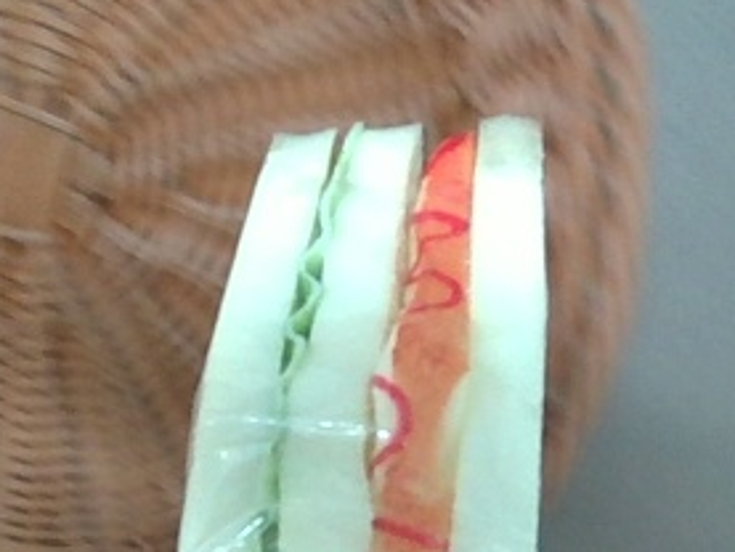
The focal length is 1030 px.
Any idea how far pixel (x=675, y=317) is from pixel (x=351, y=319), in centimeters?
13 cm
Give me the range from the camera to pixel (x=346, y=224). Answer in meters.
0.18 m
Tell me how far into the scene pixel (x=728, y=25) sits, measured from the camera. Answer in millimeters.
266 mm
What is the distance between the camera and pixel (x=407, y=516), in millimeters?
148 mm
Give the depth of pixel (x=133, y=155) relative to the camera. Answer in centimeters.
27 cm
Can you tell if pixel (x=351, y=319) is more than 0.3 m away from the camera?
no
